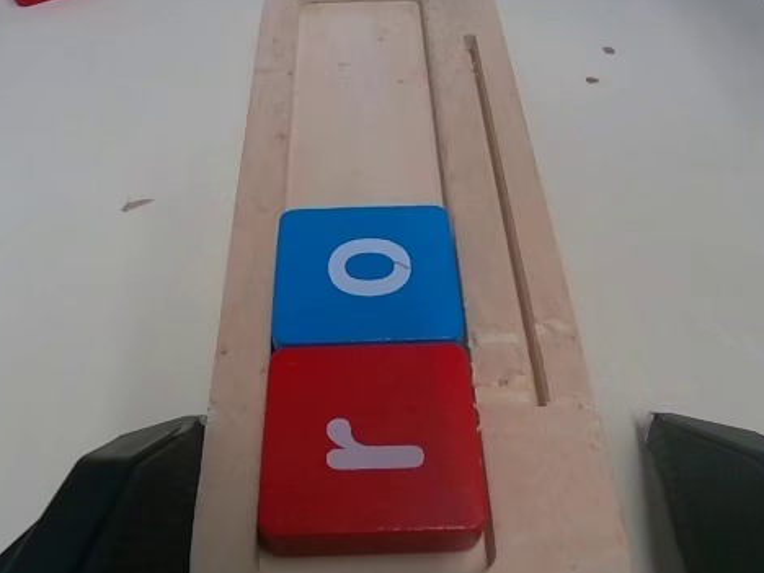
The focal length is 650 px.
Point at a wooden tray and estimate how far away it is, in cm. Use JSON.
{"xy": [386, 97], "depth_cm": 14.2}
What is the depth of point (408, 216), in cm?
11.1
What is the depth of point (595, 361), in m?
0.113
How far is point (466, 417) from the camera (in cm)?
8.8
